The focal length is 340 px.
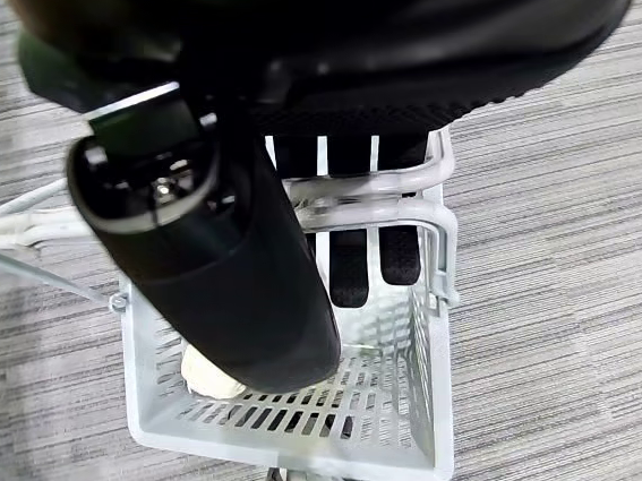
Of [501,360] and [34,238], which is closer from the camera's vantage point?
[34,238]

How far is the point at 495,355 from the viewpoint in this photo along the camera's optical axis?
569mm

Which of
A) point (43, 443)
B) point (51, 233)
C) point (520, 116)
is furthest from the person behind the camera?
point (520, 116)

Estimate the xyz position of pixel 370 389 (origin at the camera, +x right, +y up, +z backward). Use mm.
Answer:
(53, -159, -363)

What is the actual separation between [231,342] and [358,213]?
0.197 ft

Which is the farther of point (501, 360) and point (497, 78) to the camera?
point (501, 360)

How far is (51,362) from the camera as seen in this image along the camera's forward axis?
56.5cm

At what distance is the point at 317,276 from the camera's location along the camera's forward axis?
0.08 meters

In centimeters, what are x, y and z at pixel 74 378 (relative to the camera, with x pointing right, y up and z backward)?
(-40.4, -22.6, -56.0)

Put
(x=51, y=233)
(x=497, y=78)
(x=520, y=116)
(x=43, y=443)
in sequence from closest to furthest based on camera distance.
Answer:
(x=497, y=78) < (x=51, y=233) < (x=43, y=443) < (x=520, y=116)

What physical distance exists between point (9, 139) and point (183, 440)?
0.68m

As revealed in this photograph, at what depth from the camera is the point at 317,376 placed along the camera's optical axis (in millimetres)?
94

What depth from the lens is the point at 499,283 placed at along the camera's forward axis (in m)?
0.59

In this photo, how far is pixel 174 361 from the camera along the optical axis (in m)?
0.33

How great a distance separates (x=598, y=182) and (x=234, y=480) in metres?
0.81

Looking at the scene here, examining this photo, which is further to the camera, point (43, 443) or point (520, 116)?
point (520, 116)

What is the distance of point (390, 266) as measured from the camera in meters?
0.13

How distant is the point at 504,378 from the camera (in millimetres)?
562

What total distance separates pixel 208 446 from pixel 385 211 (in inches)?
11.11

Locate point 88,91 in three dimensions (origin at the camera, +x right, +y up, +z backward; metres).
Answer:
(-0.032, 0.021, -0.047)

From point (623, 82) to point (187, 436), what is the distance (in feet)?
3.10

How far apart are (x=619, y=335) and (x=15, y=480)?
1.02 meters

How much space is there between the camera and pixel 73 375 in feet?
1.84
